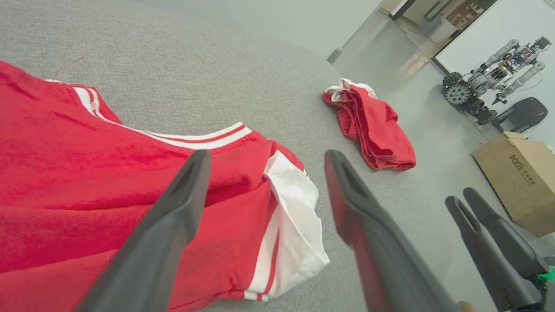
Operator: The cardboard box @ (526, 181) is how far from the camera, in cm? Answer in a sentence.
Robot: From the lens, the cardboard box @ (526, 181) is about 190.4 centimetres away.
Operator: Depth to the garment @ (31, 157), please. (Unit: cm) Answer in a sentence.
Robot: The camera sees the garment @ (31, 157) at a depth of 12.9 centimetres.
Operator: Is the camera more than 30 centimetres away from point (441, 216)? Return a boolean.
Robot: True
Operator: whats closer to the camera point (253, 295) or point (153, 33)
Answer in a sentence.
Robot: In the comparison between point (253, 295) and point (153, 33), the closer to the camera is point (253, 295).
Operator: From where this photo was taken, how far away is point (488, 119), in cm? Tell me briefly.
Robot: Point (488, 119) appears at a camera distance of 322.8 centimetres.
